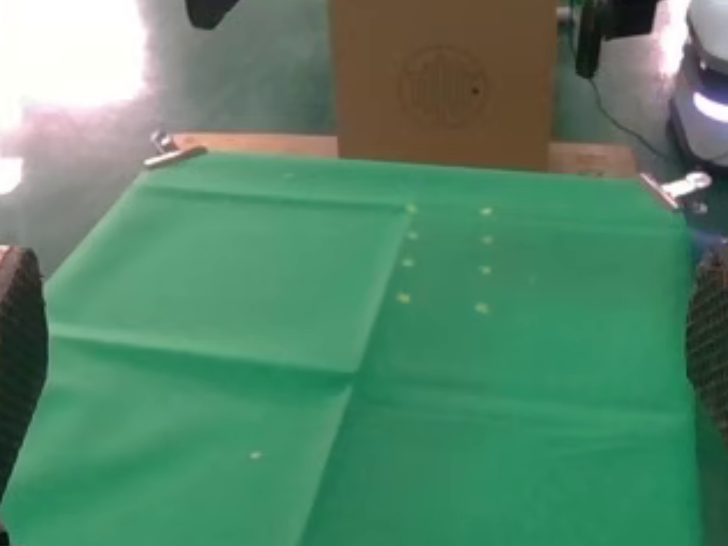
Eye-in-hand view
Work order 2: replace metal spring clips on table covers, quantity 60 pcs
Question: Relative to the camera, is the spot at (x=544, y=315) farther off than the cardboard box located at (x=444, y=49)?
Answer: no

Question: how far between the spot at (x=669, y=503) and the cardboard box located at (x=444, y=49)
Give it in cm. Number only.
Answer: 128.4

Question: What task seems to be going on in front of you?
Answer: No clear task; the covered table looks empty apart from small pale marks

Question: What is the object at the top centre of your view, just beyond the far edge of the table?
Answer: A brown cardboard box

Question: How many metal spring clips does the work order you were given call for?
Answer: 60 pcs

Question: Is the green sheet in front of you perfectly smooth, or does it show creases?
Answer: It is spread out flat but shows fold creases.

